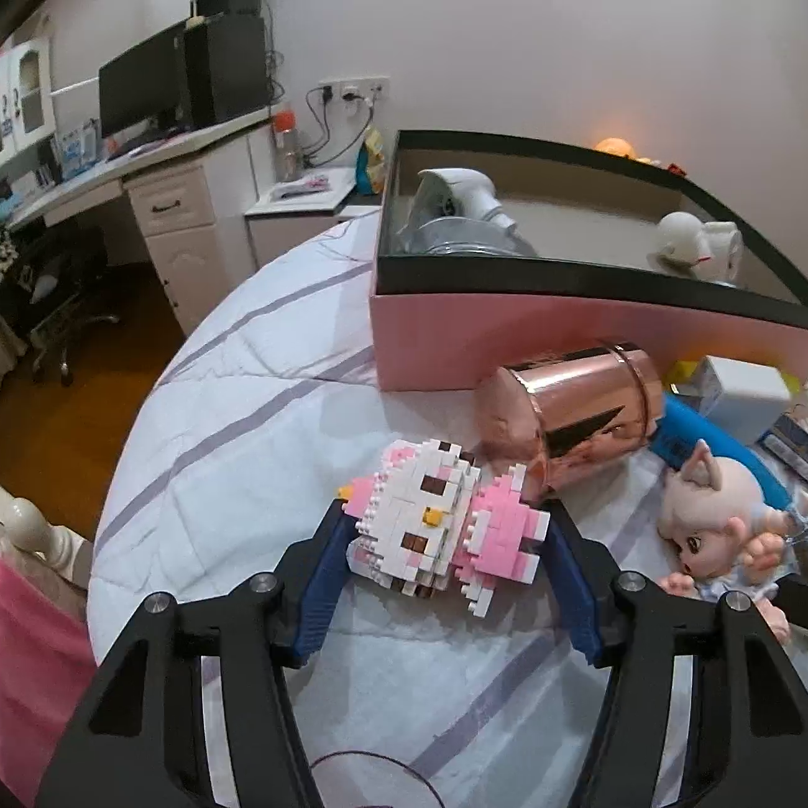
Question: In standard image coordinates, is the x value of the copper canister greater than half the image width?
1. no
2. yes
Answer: 2

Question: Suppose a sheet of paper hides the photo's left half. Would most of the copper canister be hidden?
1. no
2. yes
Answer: 1

